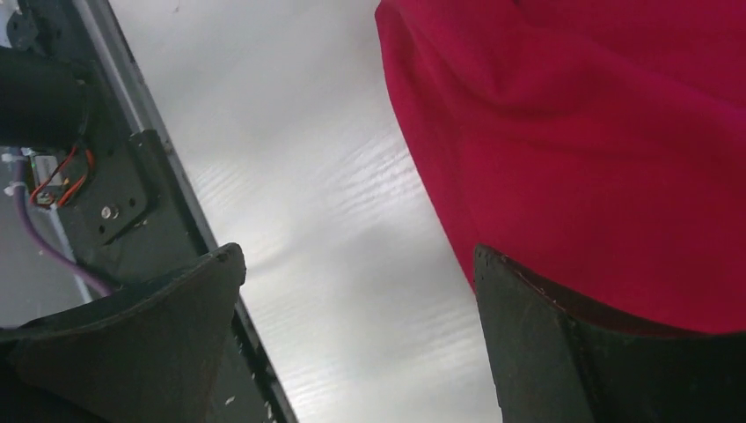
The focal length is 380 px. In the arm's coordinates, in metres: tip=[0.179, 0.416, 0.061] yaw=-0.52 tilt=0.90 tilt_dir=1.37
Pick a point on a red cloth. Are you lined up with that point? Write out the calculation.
Red cloth: at (568, 100)
Where the gripper would land if it went straight down: (393, 241)
Offset right in the image ≈ 0.079 m
Offset up in the image ≈ 0.060 m
Image right, in the arm's axes = (cos(yaw), sin(yaw)) = (cos(-0.52), sin(-0.52)) = (0.868, -0.497)
Image up, in the arm's axes = (-sin(yaw), cos(yaw)) = (0.497, 0.868)
Move = offset right × image right + offset up × image up = 0.079 × (0.868, -0.497) + 0.060 × (0.497, 0.868) = (0.098, 0.013) m
New position = tip + move = (0.179, 0.416) + (0.098, 0.013) = (0.277, 0.429) m
Distance to move = √(0.098² + 0.013²) = 0.099 m
Lined up (within 0.02 m)? 0.099 ≥ 0.02, so no
